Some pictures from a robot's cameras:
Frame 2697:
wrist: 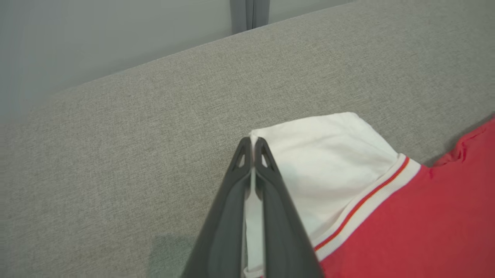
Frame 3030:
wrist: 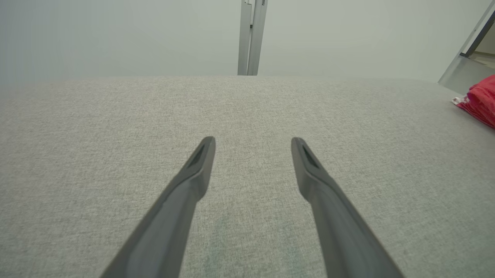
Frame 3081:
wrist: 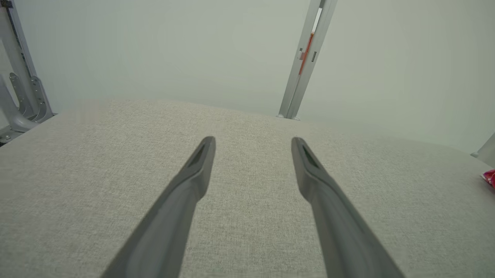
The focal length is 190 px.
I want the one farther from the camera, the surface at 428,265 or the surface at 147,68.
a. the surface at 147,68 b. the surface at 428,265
a. the surface at 147,68

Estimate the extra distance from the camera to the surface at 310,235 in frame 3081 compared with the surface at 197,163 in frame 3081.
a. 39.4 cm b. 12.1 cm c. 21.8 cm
b. 12.1 cm

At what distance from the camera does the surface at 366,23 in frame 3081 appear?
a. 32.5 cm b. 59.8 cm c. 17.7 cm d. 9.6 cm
b. 59.8 cm

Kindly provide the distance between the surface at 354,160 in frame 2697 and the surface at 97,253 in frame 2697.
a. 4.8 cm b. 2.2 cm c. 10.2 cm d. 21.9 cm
d. 21.9 cm

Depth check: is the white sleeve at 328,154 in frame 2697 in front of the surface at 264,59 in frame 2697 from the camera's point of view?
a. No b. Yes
b. Yes

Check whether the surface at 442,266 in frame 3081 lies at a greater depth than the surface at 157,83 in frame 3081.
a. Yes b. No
b. No

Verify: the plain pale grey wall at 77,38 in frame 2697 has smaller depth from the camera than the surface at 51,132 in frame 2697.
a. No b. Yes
a. No

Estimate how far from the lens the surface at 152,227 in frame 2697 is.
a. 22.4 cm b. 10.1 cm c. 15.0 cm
c. 15.0 cm

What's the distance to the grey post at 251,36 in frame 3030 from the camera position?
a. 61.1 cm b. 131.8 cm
a. 61.1 cm

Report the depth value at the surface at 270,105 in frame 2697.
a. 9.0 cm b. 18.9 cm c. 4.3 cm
b. 18.9 cm

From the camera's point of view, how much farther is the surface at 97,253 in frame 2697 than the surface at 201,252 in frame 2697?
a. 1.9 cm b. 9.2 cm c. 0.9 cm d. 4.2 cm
b. 9.2 cm

